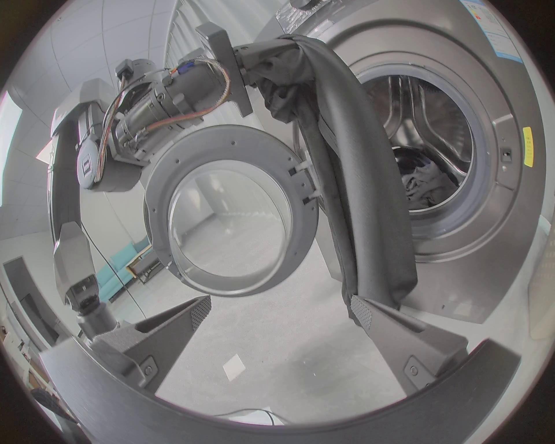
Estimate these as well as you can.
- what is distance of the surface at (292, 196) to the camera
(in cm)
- Depth: 35 cm.
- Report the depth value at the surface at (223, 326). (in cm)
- It's roughly 64 cm from the lens.
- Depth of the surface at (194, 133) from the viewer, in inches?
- It's 11 in away.
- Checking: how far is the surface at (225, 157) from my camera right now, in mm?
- The camera is 299 mm from the surface at (225, 157).
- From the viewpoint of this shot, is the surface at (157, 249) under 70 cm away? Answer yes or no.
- yes
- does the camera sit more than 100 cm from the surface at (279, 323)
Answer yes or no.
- no
